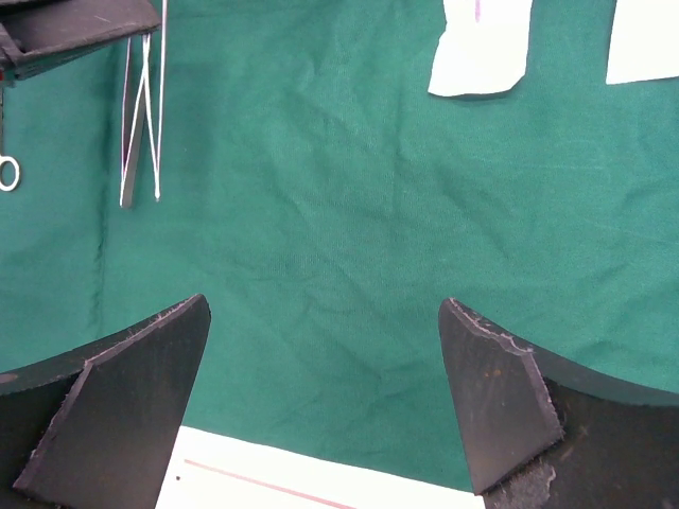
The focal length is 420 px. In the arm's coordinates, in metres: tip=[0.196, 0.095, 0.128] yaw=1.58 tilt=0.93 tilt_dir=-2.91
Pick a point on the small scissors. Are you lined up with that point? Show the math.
Small scissors: at (5, 159)
Where the gripper would land if lowered vertically: (384, 289)
Error right in the picture ≈ -0.322 m
Error up in the picture ≈ 0.103 m
Picture right, in the arm's axes = (cos(yaw), sin(yaw)) = (cos(1.58), sin(1.58)) = (-0.009, 1.000)
Picture up, in the arm's axes = (-sin(yaw), cos(yaw)) = (-1.000, -0.009)
Move = error right × picture right + error up × picture up = -0.322 × (-0.009, 1.000) + 0.103 × (-1.000, -0.009) = (-0.100, -0.323) m
Goal = tip + move = (0.196, 0.095) + (-0.100, -0.323) = (0.096, -0.228) m
Distance to move = √((-0.100)² + (-0.323)²) = 0.338 m
Lined up (within 0.02 m)? 0.338 ≥ 0.02, so no
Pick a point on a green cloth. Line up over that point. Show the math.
Green cloth: at (337, 198)
Where the gripper would land if lowered vertically: (384, 289)
Error right in the picture ≈ -0.029 m
Error up in the picture ≈ 0.057 m
Picture right, in the arm's axes = (cos(yaw), sin(yaw)) = (cos(1.58), sin(1.58)) = (-0.009, 1.000)
Picture up, in the arm's axes = (-sin(yaw), cos(yaw)) = (-1.000, -0.009)
Move = error right × picture right + error up × picture up = -0.029 × (-0.009, 1.000) + 0.057 × (-1.000, -0.009) = (-0.057, -0.030) m
Goal = tip + move = (0.196, 0.095) + (-0.057, -0.030) = (0.139, 0.065) m
Distance to move = √((-0.057)² + (-0.030)²) = 0.064 m
Already lined up (within 0.02 m)? 0.064 ≥ 0.02, so no
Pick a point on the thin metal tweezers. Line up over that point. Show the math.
Thin metal tweezers: at (138, 110)
Where the gripper would land if lowered vertically: (384, 289)
Error right in the picture ≈ -0.184 m
Error up in the picture ≈ 0.130 m
Picture right, in the arm's axes = (cos(yaw), sin(yaw)) = (cos(1.58), sin(1.58)) = (-0.009, 1.000)
Picture up, in the arm's axes = (-sin(yaw), cos(yaw)) = (-1.000, -0.009)
Move = error right × picture right + error up × picture up = -0.184 × (-0.009, 1.000) + 0.130 × (-1.000, -0.009) = (-0.128, -0.185) m
Goal = tip + move = (0.196, 0.095) + (-0.128, -0.185) = (0.068, -0.090) m
Distance to move = √((-0.128)² + (-0.185)²) = 0.225 m
Already lined up (within 0.02 m)? 0.225 ≥ 0.02, so no
